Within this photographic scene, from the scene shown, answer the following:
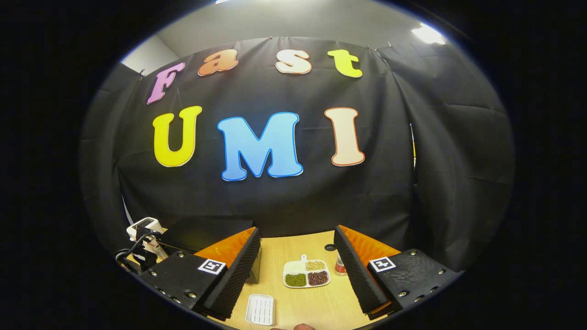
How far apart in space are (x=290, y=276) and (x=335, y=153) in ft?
1.847

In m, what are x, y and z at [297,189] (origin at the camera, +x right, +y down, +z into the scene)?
(0.013, 0.099, 0.598)

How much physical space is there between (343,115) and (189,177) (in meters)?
0.771

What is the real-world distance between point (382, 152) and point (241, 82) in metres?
0.768

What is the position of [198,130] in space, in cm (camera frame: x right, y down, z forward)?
(-42.1, -19.0, 52.8)

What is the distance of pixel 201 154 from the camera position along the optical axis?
0.541 m

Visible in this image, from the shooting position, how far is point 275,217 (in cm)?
59.4

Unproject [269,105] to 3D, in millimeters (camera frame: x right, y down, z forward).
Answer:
(-103, -301, 564)

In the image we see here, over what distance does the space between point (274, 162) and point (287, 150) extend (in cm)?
7.4

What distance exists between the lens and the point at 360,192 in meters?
0.624

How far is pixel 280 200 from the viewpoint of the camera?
59.3cm

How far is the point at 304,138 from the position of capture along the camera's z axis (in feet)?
1.935

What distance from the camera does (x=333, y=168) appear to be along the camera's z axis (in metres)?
0.608

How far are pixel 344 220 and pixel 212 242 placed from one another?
56.4 centimetres

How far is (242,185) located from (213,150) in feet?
0.701

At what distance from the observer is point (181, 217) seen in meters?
0.540

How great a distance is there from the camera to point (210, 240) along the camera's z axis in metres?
0.341

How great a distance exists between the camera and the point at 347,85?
23.40 inches
